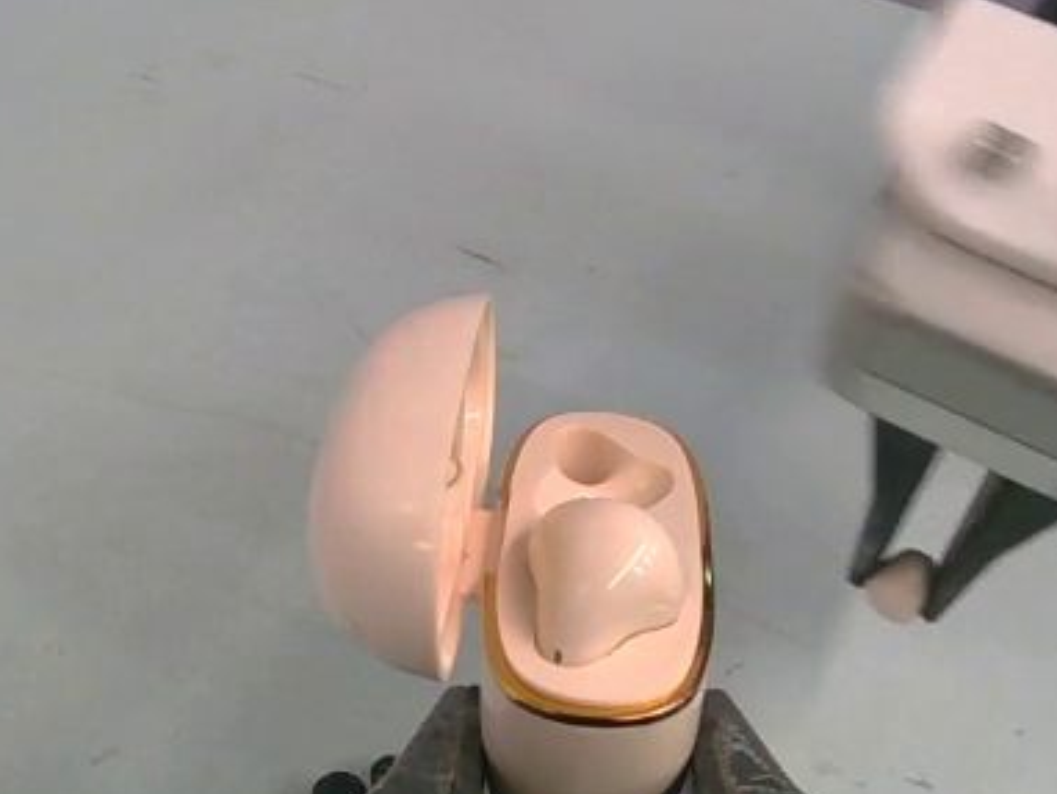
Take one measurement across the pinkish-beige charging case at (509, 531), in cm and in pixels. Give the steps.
True span ≈ 4.9 cm
Edges: (366, 357), (690, 750)
Span in pixels = √((690 − 366)² + (750 − 357)²) = 509 px
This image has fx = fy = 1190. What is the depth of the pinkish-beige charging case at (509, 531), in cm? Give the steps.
Distance = focal length × true span / span in pixels = 1190 × 4.9 / 509 = 11.5 cm
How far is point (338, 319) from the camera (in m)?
0.410
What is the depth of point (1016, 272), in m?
0.130
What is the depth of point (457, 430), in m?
0.110
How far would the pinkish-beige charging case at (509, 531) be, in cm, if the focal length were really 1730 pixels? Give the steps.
Distance = focal length × true span / span in pixels = 1730 × 4.9 / 509 = 16.7 cm
